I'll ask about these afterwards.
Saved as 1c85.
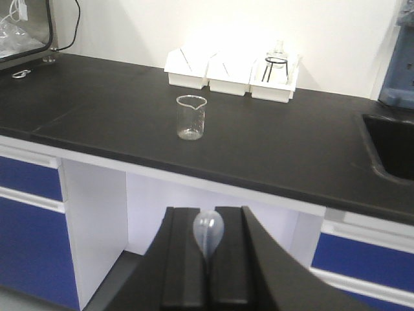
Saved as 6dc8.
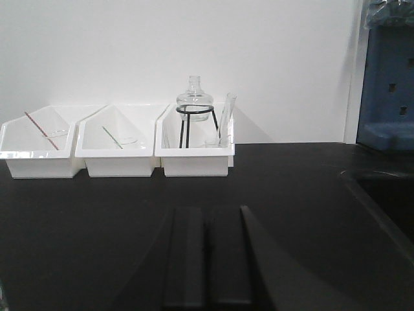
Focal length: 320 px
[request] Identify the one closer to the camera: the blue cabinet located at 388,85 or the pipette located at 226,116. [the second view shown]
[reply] pipette
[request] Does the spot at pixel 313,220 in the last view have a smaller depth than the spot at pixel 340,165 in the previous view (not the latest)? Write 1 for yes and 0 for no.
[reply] 1
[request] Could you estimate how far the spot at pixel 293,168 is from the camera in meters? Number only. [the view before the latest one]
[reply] 0.728
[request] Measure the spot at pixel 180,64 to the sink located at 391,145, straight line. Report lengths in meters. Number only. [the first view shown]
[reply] 0.805
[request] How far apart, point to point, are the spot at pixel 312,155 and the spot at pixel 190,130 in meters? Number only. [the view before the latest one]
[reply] 0.307
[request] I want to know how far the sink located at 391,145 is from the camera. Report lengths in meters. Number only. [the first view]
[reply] 1.071
